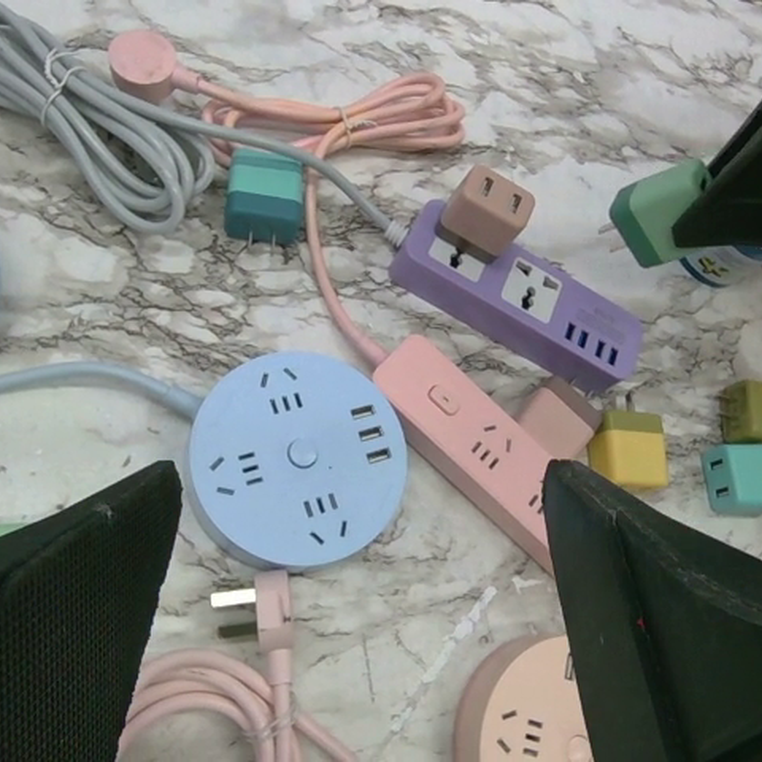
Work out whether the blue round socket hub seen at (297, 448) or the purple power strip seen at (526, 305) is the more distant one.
the purple power strip
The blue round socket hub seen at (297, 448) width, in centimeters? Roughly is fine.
11 cm
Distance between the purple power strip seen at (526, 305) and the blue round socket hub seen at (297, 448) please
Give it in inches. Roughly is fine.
7 in
